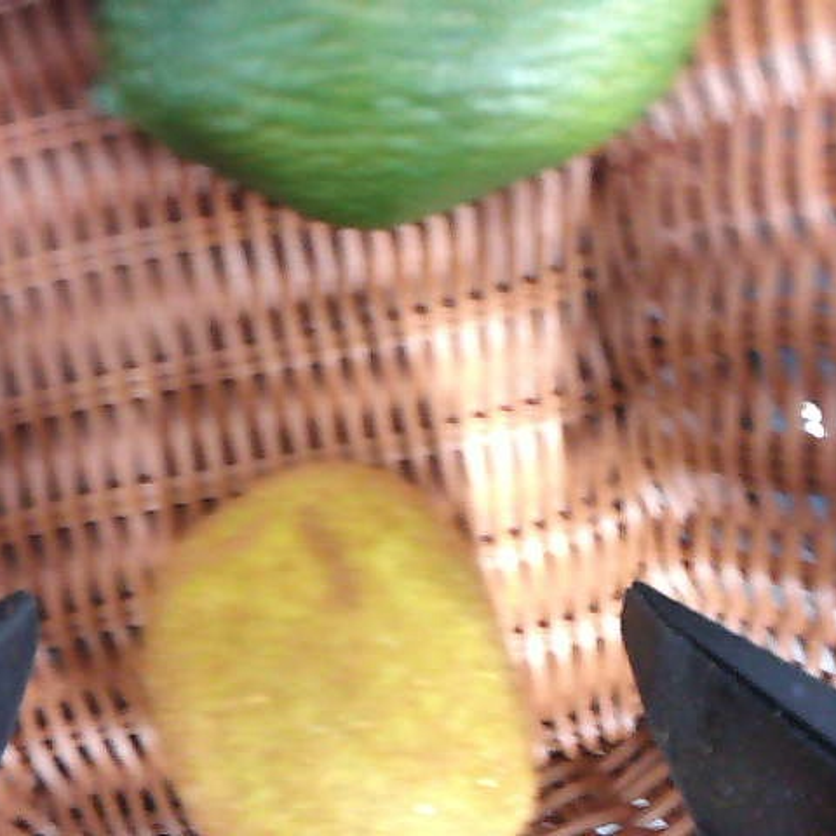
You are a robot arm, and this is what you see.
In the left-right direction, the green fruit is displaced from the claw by 6 millimetres right.
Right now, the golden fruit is 18 millimetres from the gripper tips.
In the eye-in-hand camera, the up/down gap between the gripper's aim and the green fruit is 75 millimetres up.
